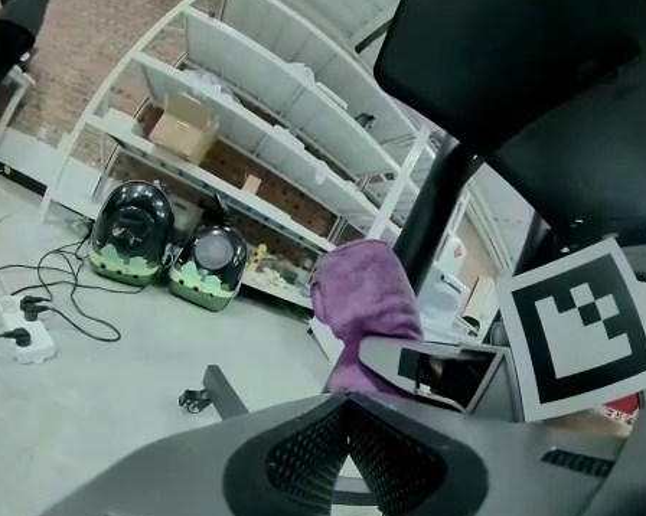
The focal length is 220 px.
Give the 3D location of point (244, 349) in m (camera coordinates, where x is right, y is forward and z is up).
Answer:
(-0.312, 0.781, -0.350)

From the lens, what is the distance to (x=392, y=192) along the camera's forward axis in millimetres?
1689

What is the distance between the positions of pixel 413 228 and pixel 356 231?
7.061 feet

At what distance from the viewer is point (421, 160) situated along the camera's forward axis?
200.6cm

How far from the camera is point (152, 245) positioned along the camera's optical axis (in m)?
0.762

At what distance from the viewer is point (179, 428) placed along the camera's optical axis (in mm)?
309

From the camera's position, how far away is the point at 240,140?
5.103 ft

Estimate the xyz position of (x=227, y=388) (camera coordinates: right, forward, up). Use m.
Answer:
(-0.193, 0.364, -0.250)

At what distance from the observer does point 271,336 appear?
1048 millimetres

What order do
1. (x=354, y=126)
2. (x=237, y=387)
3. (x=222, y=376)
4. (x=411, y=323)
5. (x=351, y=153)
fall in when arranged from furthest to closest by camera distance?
1. (x=351, y=153)
2. (x=354, y=126)
3. (x=237, y=387)
4. (x=222, y=376)
5. (x=411, y=323)

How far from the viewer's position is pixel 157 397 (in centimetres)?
35.7

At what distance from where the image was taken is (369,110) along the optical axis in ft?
5.771

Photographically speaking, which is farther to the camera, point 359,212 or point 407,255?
point 359,212

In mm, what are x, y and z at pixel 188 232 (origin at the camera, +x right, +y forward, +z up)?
(-748, 1130, 154)

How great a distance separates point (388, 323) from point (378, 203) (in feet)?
7.920

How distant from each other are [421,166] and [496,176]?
1.504 metres

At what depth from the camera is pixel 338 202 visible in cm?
188.8

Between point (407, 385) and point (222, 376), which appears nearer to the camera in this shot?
point (407, 385)

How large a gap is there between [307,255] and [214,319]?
52.26 inches

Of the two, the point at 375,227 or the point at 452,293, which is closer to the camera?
the point at 452,293

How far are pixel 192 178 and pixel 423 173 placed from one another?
2.190 metres

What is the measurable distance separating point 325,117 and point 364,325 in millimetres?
1732

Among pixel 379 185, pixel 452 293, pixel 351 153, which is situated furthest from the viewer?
pixel 379 185
